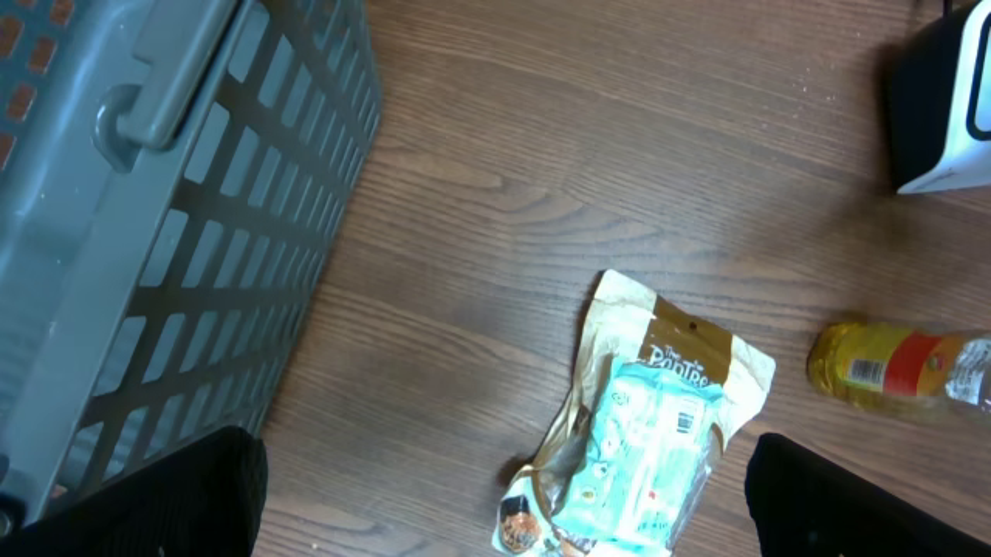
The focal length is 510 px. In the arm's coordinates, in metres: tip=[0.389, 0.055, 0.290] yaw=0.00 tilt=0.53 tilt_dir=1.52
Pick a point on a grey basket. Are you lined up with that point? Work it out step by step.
Grey basket: pixel (155, 201)
Going straight down, the gripper lands at: (484, 350)
Error right in the picture ≈ -0.095 m
Error up in the picture ≈ 0.058 m
Picture right, in the arm's axes = (cos(yaw), sin(yaw)) = (cos(0.00), sin(0.00)) = (1.000, 0.000)
Picture up, in the arm's axes = (-sin(yaw), cos(yaw)) = (0.000, 1.000)
Move = error right · picture right + error up · picture up = -0.095 · (1.000, 0.000) + 0.058 · (0.000, 1.000) = (-0.095, 0.058) m
Goal = tip + move = (0.389, 0.055) + (-0.095, 0.058) = (0.294, 0.113) m
Distance to move = √((-0.095)² + 0.058²) = 0.111 m
Lined up (within 0.02 m)? 0.111 ≥ 0.02, so no
